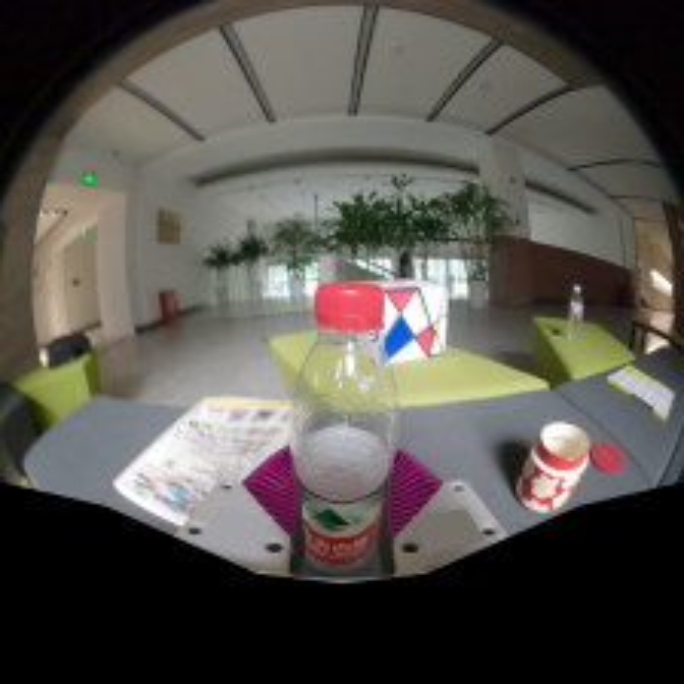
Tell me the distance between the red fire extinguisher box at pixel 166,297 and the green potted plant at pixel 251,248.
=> 2.283 m
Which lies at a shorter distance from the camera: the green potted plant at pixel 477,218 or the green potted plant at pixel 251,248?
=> the green potted plant at pixel 477,218
